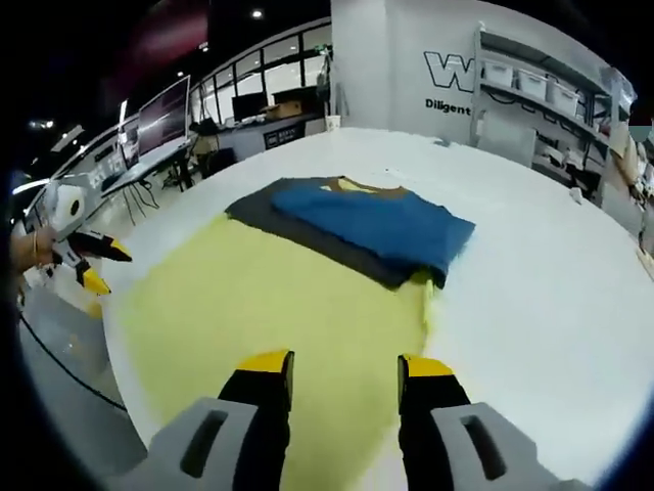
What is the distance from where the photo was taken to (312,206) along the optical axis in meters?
0.309

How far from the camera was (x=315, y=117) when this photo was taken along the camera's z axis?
216.8cm

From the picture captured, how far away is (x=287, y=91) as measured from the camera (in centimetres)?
283.8

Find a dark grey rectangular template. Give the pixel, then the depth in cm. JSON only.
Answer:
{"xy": [307, 222], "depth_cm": 28.8}

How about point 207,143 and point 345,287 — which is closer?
point 345,287

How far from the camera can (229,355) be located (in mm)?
153

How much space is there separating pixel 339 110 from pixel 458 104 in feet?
4.577

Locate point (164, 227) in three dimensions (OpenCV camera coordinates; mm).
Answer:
(-364, -60, 338)

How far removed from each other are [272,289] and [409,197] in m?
0.248

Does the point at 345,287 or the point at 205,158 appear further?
the point at 205,158

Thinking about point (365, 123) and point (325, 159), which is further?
point (365, 123)

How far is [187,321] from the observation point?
0.176 m

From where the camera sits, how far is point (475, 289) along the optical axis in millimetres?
192

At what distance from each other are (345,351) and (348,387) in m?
0.030

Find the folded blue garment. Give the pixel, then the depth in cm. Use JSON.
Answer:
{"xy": [373, 222], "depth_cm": 26.8}

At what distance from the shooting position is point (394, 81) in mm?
1809

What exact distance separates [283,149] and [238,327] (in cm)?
67.4

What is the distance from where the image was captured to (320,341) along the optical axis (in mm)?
164

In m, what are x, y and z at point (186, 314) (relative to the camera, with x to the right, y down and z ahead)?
(-0.162, 0.062, 0.182)
